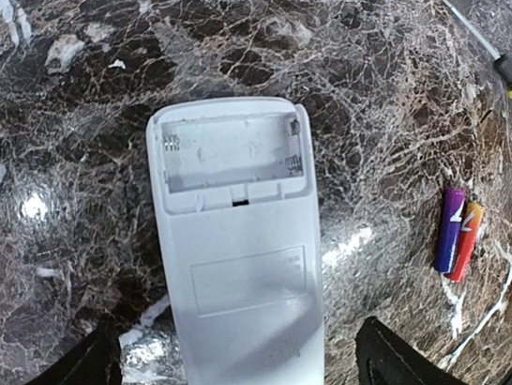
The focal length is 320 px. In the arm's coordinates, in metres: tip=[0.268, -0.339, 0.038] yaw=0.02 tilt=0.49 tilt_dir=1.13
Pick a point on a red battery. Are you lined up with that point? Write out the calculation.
Red battery: at (474, 213)
Going straight down, the gripper lands at: (235, 331)
Offset right in the picture ~ 0.131 m
Offset up in the picture ~ 0.029 m
Picture right, in the arm's axes = (cos(yaw), sin(yaw)) = (cos(0.02), sin(0.02)) = (1.000, 0.020)
Picture up, in the arm's axes = (-sin(yaw), cos(yaw)) = (-0.020, 1.000)
Move = offset right * picture right + offset up * picture up = 0.131 * (1.000, 0.020) + 0.029 * (-0.020, 1.000) = (0.130, 0.032) m
New position = tip + move = (0.268, -0.339) + (0.130, 0.032) = (0.398, -0.307) m
Distance to move = sqrt(0.130**2 + 0.032**2) = 0.134 m
Lined up (within 0.02 m)? 0.134 >= 0.02, so no
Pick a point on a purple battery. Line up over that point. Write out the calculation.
Purple battery: at (453, 196)
Going straight down, the gripper lands at: (235, 331)
Offset right in the picture ~ 0.112 m
Offset up in the picture ~ 0.039 m
Picture right, in the arm's axes = (cos(yaw), sin(yaw)) = (cos(0.02), sin(0.02)) = (1.000, 0.020)
Picture up, in the arm's axes = (-sin(yaw), cos(yaw)) = (-0.020, 1.000)
Move = offset right * picture right + offset up * picture up = 0.112 * (1.000, 0.020) + 0.039 * (-0.020, 1.000) = (0.111, 0.041) m
New position = tip + move = (0.268, -0.339) + (0.111, 0.041) = (0.379, -0.298) m
Distance to move = sqrt(0.111**2 + 0.041**2) = 0.118 m
Lined up already (within 0.02 m)? 0.118 >= 0.02, so no
